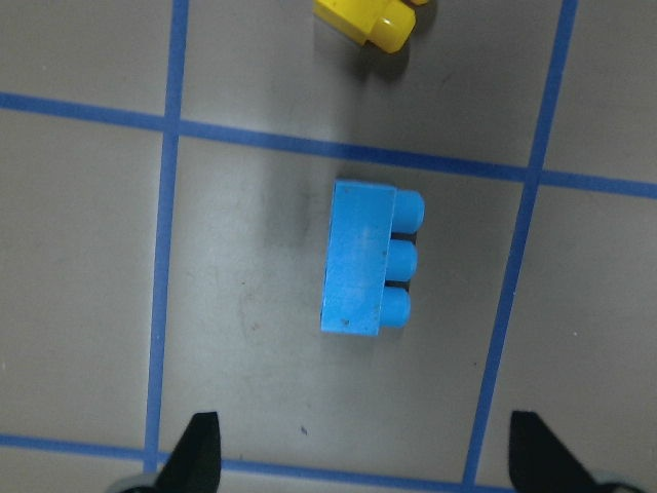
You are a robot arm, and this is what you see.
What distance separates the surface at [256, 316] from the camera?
330 mm

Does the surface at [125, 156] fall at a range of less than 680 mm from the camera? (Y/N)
Y

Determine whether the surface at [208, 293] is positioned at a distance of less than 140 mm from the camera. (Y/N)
N

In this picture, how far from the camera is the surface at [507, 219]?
318 mm

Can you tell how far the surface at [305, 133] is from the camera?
305 mm

